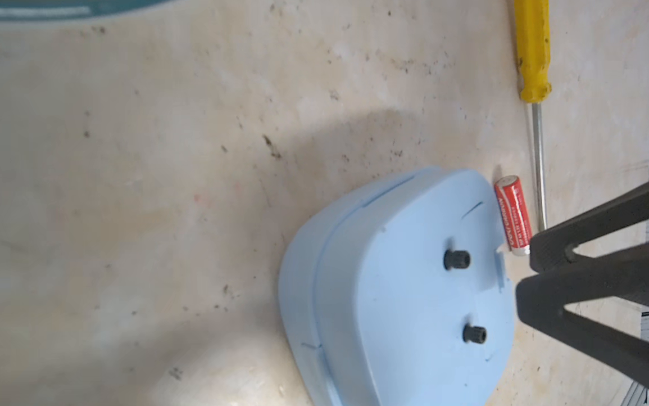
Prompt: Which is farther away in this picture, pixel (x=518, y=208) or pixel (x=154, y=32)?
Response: Comparing pixel (x=518, y=208) with pixel (x=154, y=32), the object at greater depth is pixel (x=518, y=208).

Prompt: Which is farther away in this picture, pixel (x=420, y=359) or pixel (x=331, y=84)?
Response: Comparing pixel (x=420, y=359) with pixel (x=331, y=84), the object at greater depth is pixel (x=331, y=84).

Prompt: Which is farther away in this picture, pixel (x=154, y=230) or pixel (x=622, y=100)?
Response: Comparing pixel (x=154, y=230) with pixel (x=622, y=100), the object at greater depth is pixel (x=622, y=100).

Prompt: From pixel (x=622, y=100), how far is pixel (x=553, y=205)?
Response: Taking depth into account, pixel (x=622, y=100) and pixel (x=553, y=205) are 8.3 inches apart.

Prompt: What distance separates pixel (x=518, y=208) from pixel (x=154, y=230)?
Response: The actual distance between pixel (x=518, y=208) and pixel (x=154, y=230) is close to 7.5 inches.

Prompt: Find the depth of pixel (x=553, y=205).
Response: The z-distance from the camera to pixel (x=553, y=205) is 11.1 inches.

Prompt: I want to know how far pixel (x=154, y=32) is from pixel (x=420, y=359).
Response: Pixel (x=154, y=32) and pixel (x=420, y=359) sit about 4.3 inches from each other.

